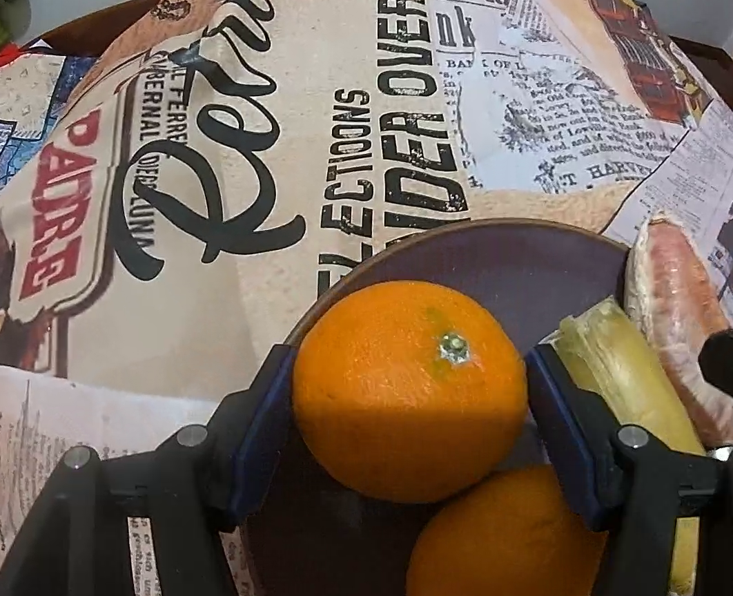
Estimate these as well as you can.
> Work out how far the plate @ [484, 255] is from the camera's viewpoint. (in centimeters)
14.8 centimeters
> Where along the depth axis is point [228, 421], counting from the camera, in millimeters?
87 millimeters
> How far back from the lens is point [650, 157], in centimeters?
21.2 centimeters
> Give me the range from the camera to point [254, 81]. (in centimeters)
25.6 centimeters
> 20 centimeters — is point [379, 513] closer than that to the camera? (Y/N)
Y
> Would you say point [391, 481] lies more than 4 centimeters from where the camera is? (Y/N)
Y
